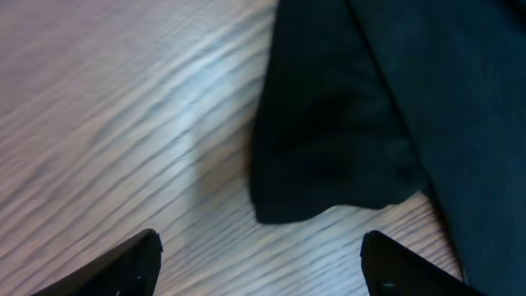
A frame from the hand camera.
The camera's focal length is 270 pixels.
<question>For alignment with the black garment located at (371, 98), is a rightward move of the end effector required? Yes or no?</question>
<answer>Yes</answer>
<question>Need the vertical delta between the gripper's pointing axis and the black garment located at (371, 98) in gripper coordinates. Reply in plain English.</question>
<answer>Moving 3.2 cm up aligns it.</answer>
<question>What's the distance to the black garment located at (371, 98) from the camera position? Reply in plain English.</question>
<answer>15.6 cm.</answer>
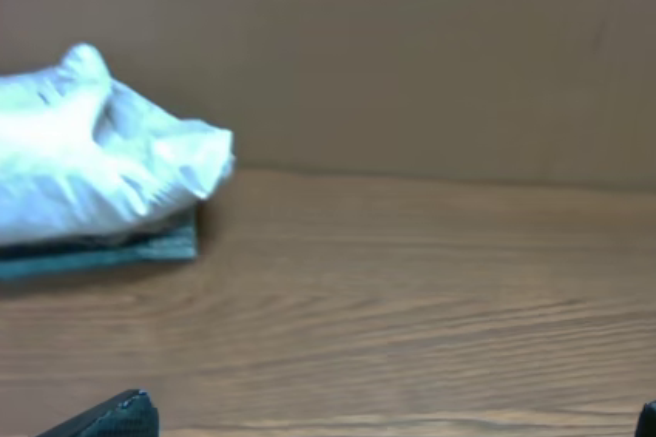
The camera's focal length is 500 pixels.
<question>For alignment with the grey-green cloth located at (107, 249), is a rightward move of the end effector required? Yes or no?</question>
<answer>No</answer>
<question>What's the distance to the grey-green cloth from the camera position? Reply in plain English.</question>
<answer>38.7 cm.</answer>
